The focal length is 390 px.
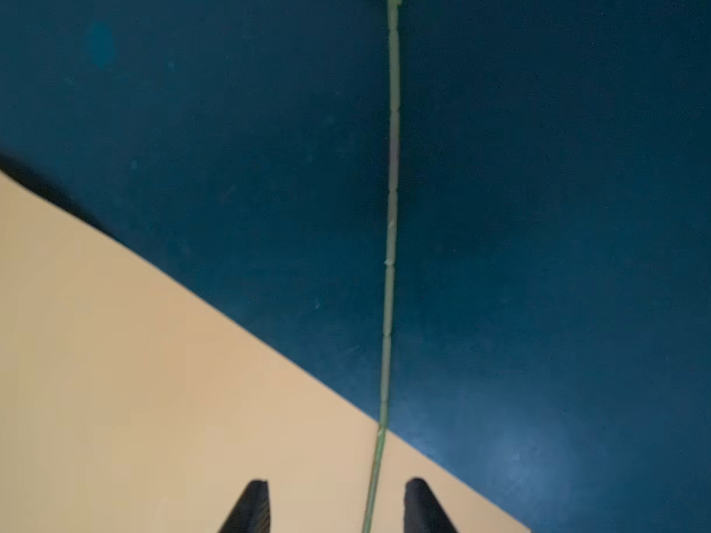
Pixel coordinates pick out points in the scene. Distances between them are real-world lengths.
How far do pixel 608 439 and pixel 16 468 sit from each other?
0.267 m

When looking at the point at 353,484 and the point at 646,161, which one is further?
the point at 353,484

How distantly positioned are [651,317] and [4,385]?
0.908 feet

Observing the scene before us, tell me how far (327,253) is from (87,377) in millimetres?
125

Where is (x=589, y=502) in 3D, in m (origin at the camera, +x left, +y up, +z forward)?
(-0.090, -0.086, 0.157)

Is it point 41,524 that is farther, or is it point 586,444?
point 41,524

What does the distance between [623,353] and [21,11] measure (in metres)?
0.267

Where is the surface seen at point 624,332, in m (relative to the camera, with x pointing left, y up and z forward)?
(-0.096, -0.023, 0.149)

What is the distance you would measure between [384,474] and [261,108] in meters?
0.147

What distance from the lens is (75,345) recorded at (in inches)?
6.61

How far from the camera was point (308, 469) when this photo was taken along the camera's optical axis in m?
0.165

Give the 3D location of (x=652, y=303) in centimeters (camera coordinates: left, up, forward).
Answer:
(-10.4, -1.3, 14.7)

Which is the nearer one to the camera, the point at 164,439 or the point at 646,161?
the point at 646,161

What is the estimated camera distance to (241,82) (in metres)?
0.150

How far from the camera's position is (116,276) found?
0.533 feet

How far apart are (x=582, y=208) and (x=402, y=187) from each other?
2.47 inches

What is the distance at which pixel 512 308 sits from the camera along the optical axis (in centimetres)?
15.1

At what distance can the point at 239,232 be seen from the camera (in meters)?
0.156

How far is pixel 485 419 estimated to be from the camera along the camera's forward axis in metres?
0.157

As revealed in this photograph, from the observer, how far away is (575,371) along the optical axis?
15.2 cm

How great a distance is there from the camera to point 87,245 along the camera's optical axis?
0.531 feet
